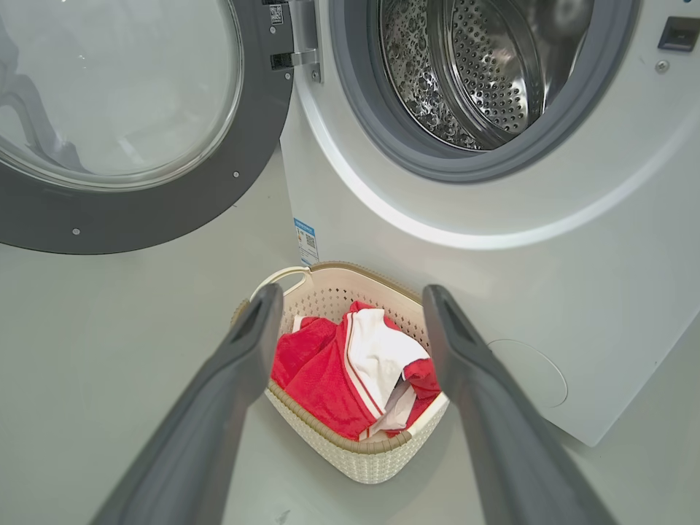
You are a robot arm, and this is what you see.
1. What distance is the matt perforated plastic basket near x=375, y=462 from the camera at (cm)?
35.6 centimeters
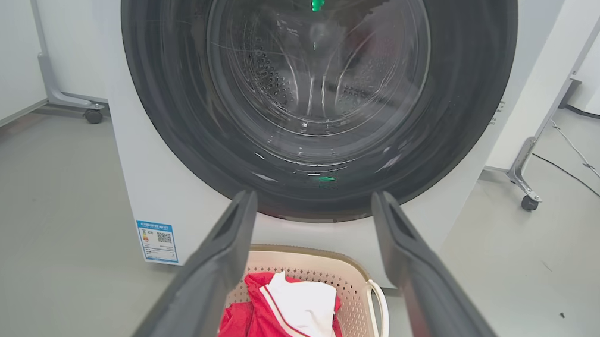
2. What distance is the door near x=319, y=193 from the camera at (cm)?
42.0 centimeters
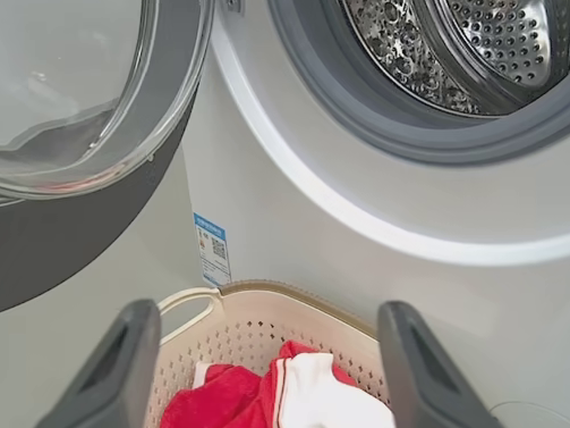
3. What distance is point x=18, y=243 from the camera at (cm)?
35.7 centimeters
